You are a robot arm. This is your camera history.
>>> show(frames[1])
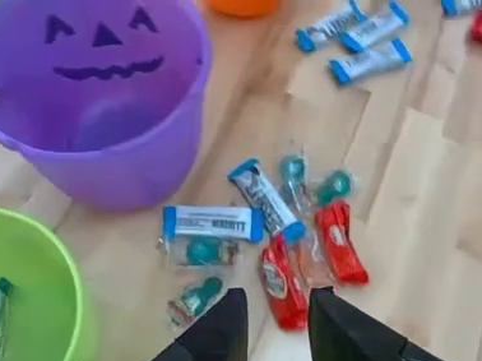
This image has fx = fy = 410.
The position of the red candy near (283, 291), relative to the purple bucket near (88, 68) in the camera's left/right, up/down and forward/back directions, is 185 mm right, 211 mm down and 35 mm back.
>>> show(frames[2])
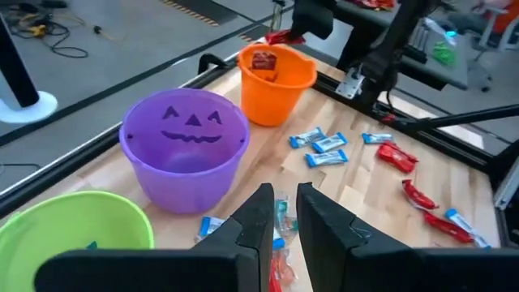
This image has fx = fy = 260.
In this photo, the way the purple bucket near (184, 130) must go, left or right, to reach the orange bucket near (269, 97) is right.
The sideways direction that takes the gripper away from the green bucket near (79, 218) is right.
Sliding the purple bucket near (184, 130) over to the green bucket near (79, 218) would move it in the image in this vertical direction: down.
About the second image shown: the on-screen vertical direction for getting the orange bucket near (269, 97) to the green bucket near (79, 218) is down
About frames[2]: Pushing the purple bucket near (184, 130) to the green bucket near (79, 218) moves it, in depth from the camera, closer
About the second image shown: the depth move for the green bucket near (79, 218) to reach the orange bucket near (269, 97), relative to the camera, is farther
